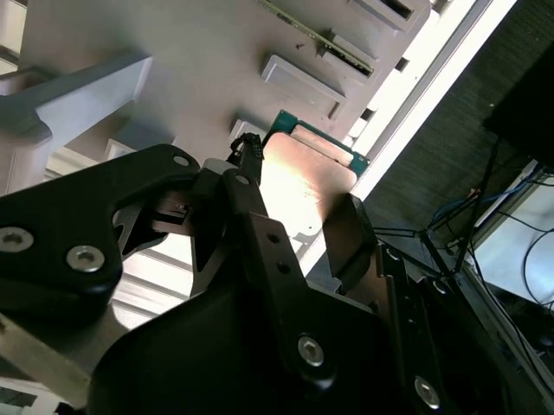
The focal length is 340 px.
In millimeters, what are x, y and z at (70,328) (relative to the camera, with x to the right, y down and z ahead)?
(-38, 23, 63)

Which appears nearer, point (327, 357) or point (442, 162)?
point (327, 357)

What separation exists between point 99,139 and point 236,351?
23.5cm

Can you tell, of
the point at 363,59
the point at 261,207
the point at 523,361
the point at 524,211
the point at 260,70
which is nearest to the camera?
the point at 261,207

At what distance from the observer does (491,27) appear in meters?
0.220

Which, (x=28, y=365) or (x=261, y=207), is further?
(x=261, y=207)

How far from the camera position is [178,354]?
6.1cm

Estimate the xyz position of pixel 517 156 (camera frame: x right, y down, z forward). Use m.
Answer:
(0.816, -0.165, 1.146)

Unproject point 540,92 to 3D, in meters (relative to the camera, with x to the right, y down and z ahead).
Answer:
(0.740, -0.313, 0.948)

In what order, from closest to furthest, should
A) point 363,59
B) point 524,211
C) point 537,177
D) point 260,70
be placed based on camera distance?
point 363,59 → point 260,70 → point 537,177 → point 524,211

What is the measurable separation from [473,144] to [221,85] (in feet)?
3.750

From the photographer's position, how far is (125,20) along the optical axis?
8.36 inches

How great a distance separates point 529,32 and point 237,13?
3.643 feet

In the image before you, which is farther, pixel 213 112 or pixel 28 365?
pixel 213 112

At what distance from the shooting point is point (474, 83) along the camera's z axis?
1026 millimetres

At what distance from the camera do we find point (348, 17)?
0.211 metres

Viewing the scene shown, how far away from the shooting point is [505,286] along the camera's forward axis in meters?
1.310

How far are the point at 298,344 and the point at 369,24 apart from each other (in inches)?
8.29

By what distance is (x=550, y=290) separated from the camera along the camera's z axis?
1.334 meters

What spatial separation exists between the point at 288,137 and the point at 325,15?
0.114 meters

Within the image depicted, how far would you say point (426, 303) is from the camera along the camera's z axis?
10.9cm

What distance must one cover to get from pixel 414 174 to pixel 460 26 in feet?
3.404

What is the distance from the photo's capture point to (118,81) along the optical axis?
189 mm
